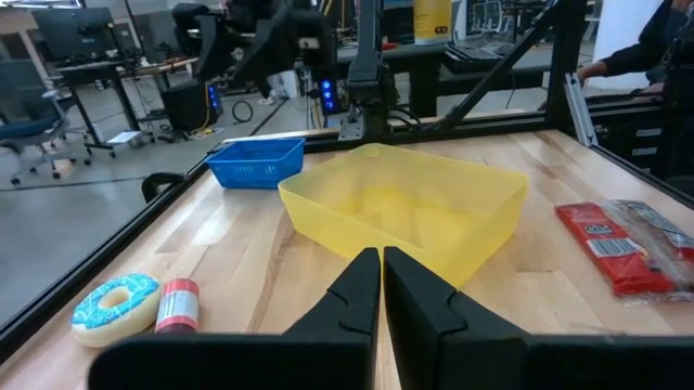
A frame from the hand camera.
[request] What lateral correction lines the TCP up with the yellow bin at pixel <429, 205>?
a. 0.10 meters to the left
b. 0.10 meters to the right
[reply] b
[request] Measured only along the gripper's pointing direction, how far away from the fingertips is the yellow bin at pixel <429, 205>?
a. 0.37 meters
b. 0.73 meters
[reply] a
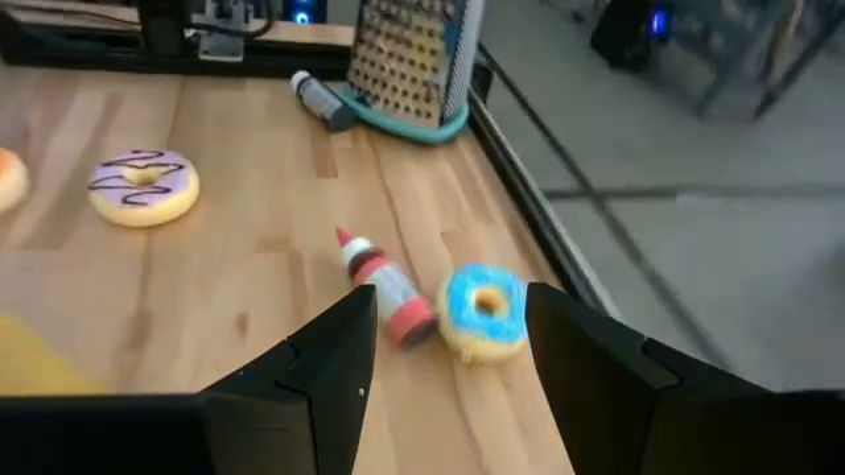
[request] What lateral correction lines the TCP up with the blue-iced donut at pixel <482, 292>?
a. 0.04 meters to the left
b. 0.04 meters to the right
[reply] b
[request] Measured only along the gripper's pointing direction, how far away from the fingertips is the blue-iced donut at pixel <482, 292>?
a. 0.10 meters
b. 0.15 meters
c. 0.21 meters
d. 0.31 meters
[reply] c
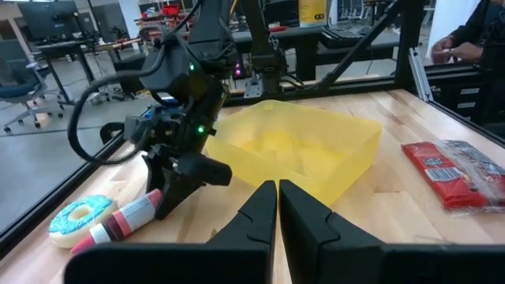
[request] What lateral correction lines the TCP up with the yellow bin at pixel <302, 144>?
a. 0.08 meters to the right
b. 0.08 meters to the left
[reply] a
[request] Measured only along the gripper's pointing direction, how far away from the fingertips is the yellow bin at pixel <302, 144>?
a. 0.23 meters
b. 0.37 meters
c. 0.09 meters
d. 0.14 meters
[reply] b
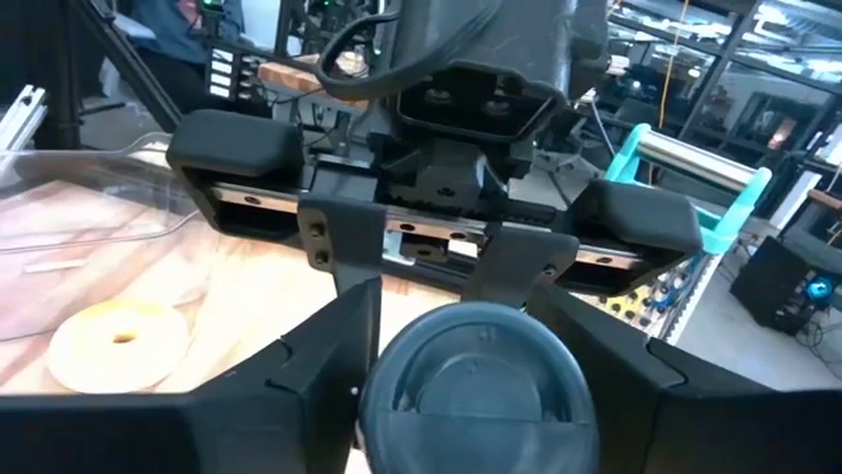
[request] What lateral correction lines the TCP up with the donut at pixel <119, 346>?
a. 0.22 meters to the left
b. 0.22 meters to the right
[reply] a
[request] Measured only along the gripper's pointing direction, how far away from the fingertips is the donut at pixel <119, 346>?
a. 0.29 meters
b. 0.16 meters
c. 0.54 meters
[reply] b
